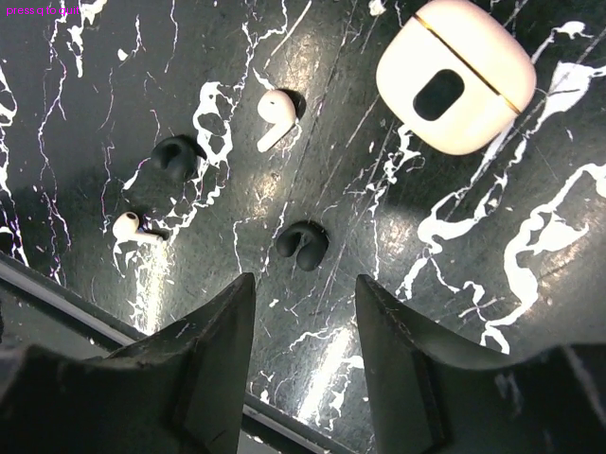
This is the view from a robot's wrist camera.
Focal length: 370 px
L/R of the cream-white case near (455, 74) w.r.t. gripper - Right
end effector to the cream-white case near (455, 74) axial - 4 cm
